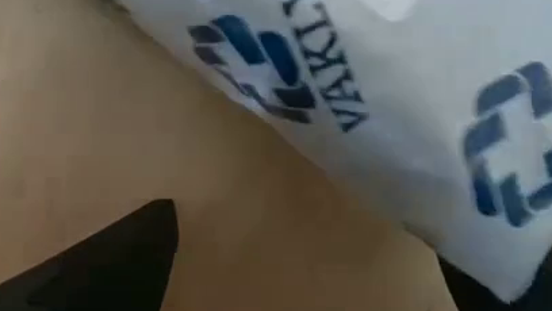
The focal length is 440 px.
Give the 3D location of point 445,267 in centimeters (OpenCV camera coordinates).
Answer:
(3.9, 2.5, 10.1)

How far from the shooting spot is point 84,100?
0.11 meters

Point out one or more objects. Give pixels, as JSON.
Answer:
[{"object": "packet", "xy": [439, 45]}]

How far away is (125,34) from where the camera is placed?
4.52 inches

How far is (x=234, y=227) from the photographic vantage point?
121mm

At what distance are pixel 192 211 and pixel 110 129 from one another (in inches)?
1.23

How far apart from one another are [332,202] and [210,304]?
0.145 ft

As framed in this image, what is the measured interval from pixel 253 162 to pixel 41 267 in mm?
63

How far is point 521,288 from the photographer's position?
76 mm

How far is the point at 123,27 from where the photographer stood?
11.5 cm

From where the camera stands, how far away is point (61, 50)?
11.3 centimetres

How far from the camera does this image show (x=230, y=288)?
122mm

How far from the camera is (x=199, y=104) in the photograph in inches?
4.67

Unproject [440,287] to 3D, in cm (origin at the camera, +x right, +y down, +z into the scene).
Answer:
(4.9, 3.9, 13.2)

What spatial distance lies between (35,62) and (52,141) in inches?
0.82
